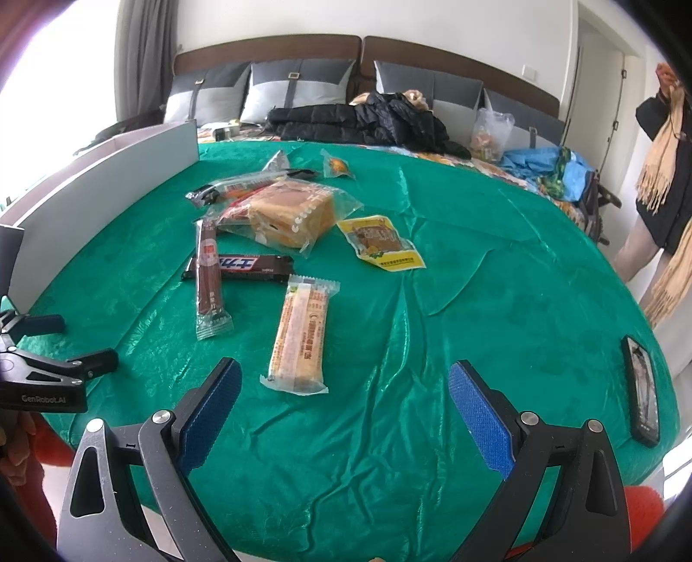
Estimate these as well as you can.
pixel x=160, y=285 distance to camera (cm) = 21.7
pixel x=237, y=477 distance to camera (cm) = 11.4
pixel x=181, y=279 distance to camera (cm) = 22.6
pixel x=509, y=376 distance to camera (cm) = 17.7
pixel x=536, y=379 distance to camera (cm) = 17.4
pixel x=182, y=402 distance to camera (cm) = 7.2
